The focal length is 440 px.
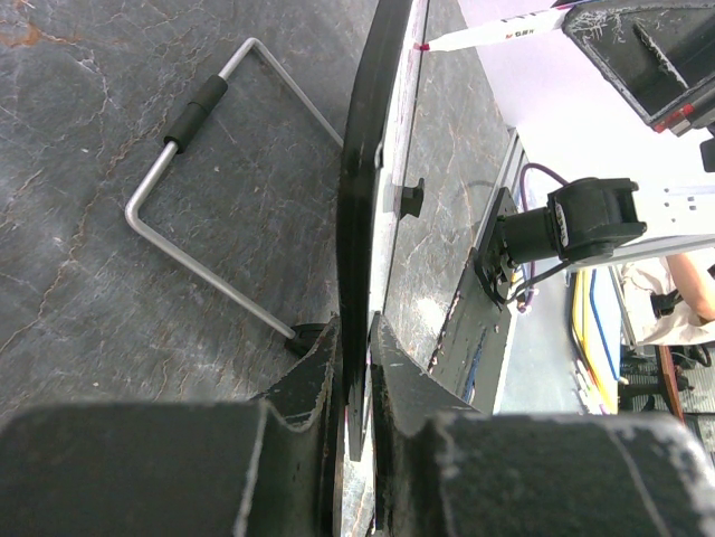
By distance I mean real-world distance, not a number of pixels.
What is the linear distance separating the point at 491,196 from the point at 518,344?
19.6cm

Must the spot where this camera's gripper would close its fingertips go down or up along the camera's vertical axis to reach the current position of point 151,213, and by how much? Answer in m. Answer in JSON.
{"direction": "up", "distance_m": 0.044}

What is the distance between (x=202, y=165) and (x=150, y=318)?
8.2cm

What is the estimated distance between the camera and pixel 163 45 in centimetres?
21.4

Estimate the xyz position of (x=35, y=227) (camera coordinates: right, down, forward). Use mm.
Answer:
(-118, -15, 155)

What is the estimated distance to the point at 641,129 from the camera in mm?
706

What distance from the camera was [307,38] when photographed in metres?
0.314

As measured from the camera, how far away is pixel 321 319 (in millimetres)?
268

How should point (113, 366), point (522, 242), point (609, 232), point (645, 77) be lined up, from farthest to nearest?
point (522, 242), point (609, 232), point (645, 77), point (113, 366)

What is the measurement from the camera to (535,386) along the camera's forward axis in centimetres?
57.0

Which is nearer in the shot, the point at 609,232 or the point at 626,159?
the point at 609,232

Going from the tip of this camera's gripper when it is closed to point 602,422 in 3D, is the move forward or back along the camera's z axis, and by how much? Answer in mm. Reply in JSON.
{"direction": "back", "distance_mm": 114}

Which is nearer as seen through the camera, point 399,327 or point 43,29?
point 43,29

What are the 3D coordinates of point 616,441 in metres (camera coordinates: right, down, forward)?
(0.020, 0.013, 0.034)

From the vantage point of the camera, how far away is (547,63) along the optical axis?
67.1 centimetres

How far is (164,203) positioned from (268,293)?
0.070 metres

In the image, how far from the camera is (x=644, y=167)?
0.756m

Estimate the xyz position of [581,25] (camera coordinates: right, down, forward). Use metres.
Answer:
(0.108, -0.122, 0.217)

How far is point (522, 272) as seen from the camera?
1.913ft

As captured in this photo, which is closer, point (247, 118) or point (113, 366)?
point (113, 366)

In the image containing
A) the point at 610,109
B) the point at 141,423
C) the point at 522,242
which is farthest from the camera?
the point at 610,109

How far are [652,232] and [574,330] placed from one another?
14.99 inches

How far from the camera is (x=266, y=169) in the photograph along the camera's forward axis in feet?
0.835

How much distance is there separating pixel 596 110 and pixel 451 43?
59.7 centimetres

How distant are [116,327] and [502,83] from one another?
2.328 feet

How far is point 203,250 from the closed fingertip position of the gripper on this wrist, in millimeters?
100

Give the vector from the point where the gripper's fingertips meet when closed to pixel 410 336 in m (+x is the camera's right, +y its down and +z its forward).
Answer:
(0.039, 0.033, 0.200)
